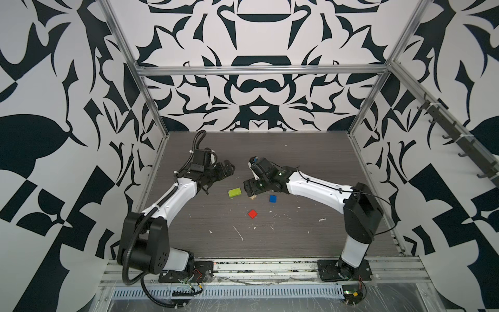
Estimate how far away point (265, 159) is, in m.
0.69
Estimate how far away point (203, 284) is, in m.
0.72
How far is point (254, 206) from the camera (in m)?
0.93
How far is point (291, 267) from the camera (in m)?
0.76
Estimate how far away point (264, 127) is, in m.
1.25
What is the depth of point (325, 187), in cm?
53.4
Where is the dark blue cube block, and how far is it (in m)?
(274, 199), 0.949 m
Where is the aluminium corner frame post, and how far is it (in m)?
(158, 116), 1.168 m
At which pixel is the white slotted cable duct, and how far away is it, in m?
(289, 291), 0.716 m
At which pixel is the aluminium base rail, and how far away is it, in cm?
(231, 271), 76.5 cm
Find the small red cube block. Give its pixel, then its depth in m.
(252, 214), 0.896 m
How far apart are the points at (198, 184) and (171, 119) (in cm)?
72.2
